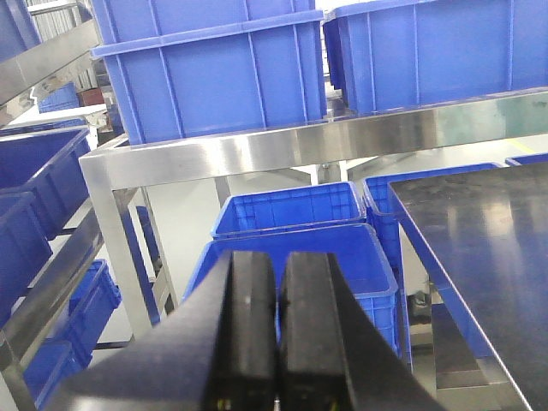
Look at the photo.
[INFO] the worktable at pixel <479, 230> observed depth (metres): 0.453
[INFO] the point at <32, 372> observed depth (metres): 1.064
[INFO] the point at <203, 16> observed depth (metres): 0.615
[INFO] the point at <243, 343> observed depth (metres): 0.085
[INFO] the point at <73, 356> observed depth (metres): 1.100
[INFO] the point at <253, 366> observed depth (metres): 0.080
